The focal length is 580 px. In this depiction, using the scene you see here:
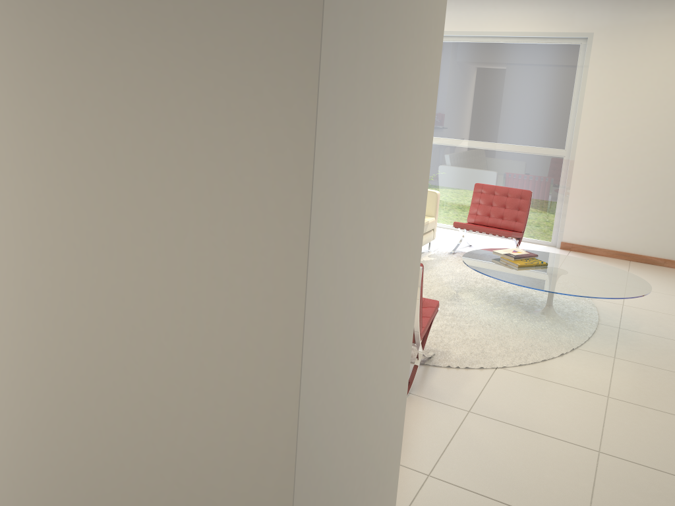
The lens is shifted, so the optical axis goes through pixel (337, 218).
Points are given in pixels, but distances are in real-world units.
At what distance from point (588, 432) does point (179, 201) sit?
9.14 feet

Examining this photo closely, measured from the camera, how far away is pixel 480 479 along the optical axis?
2.77 metres

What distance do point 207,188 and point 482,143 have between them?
6.91 meters

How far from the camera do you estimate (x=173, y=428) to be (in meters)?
1.68

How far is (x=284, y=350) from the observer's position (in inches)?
56.9

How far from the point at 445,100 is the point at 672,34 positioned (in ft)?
9.10

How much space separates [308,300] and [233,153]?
0.40 m

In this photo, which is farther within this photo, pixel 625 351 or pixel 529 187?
pixel 529 187

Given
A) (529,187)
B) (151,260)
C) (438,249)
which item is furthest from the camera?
(529,187)

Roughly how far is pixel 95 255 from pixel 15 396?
72 cm

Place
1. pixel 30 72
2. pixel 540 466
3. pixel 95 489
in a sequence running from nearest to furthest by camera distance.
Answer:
pixel 30 72
pixel 95 489
pixel 540 466

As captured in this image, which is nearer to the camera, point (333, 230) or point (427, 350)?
point (333, 230)

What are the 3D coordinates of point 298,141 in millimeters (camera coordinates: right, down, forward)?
(-88, -177, 1338)

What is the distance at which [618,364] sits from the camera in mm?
4171

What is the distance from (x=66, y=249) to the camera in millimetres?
1783

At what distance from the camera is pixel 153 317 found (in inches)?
64.9

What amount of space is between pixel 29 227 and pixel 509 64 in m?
6.92

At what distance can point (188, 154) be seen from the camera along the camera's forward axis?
1.50 m

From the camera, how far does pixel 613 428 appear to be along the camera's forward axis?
10.9 feet

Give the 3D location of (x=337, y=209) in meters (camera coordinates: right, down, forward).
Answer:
(0.00, -0.02, 1.47)

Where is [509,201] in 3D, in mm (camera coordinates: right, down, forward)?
(2050, -199, 6968)

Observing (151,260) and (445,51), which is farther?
(445,51)

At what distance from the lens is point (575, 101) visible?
7.30m
